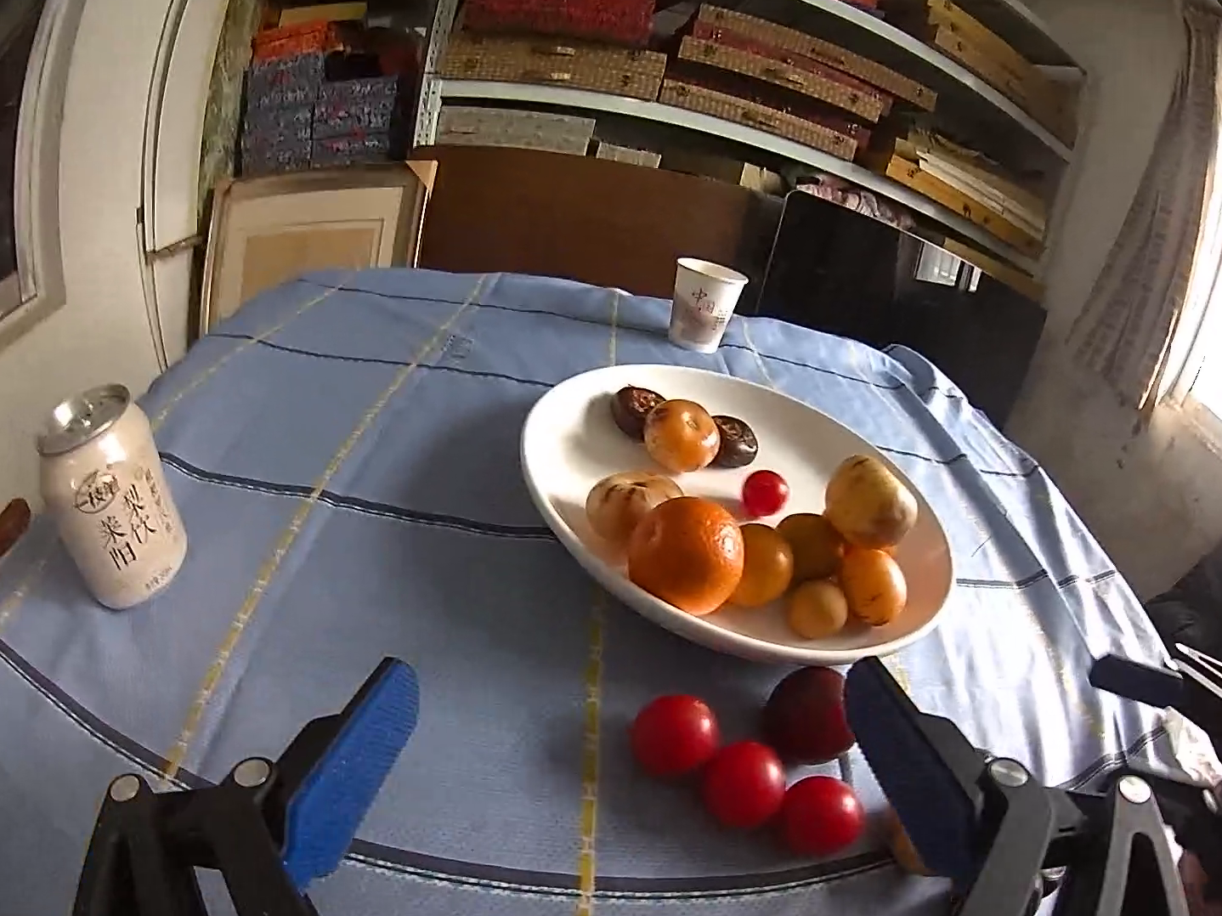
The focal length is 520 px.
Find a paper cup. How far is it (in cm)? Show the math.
Position in the image: (705, 290)
Edges: (673, 297), (731, 316)
Size in the image = sqrt((731 - 673)**2 + (316 - 297)**2) = 61 px
Actual size ~ 6.0 cm
Distance = focal length * actual size / size in the image = 520 * 6.0 / 61 = 51.1 cm
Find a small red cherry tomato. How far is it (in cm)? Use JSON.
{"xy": [672, 735], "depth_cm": 17.0}
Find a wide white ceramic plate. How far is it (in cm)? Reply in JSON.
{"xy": [574, 443], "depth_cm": 30.4}
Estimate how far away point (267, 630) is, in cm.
18.2
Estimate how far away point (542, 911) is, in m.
0.131
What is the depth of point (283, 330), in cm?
37.7
